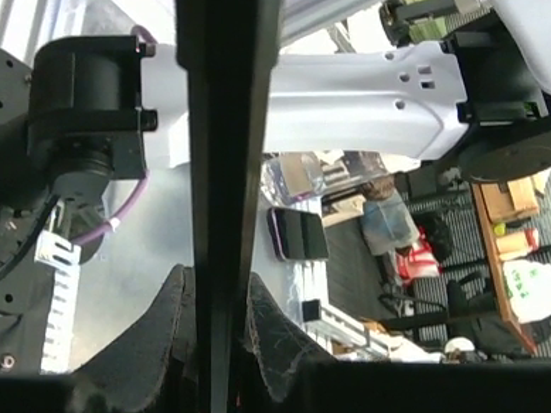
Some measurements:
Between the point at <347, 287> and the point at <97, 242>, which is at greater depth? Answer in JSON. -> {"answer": "point at <347, 287>"}
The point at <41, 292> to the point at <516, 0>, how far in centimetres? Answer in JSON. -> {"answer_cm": 34.7}
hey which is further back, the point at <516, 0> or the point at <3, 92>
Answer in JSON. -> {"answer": "point at <3, 92>"}
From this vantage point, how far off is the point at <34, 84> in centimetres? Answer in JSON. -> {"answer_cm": 31.7}
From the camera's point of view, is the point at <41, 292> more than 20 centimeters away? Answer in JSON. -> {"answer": true}
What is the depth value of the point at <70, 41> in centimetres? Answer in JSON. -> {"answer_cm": 31.7}
